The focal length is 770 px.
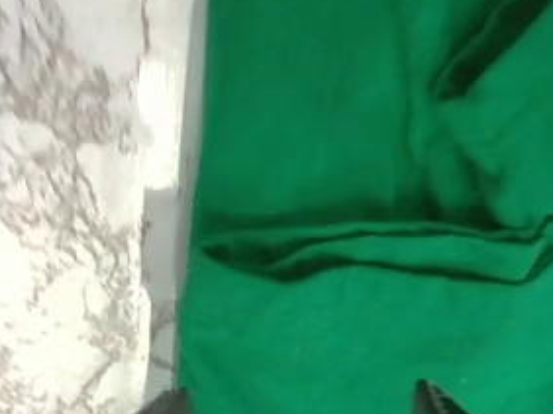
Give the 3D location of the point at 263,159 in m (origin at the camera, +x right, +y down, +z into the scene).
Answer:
(-0.003, -0.012, 0.215)

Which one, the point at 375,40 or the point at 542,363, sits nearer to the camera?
the point at 375,40

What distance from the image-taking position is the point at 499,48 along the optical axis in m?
0.213

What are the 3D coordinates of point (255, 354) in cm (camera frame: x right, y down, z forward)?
(-0.6, 4.4, 22.5)

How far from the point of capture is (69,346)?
22.1 centimetres

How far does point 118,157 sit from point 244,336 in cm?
6.1

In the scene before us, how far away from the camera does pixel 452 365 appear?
0.263 meters

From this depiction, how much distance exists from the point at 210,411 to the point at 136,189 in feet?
0.228

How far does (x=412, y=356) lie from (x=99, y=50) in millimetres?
137

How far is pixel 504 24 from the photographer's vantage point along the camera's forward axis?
0.216 m

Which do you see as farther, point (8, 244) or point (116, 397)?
point (116, 397)

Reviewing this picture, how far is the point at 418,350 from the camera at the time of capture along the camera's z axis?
25.2 cm

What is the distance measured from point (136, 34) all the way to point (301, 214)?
0.064 m

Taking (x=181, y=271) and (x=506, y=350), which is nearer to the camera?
(x=181, y=271)

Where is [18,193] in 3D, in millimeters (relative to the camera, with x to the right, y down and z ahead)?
(-66, -3, 201)

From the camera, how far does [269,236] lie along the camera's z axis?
0.215 meters

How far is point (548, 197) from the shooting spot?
0.235 meters

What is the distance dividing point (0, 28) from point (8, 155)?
0.030m

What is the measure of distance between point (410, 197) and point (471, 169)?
20 millimetres

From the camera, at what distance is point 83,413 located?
9.05 inches

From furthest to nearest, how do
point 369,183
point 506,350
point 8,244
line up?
point 506,350, point 369,183, point 8,244

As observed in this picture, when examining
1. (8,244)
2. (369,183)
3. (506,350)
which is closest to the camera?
(8,244)

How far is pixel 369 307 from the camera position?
0.233 m
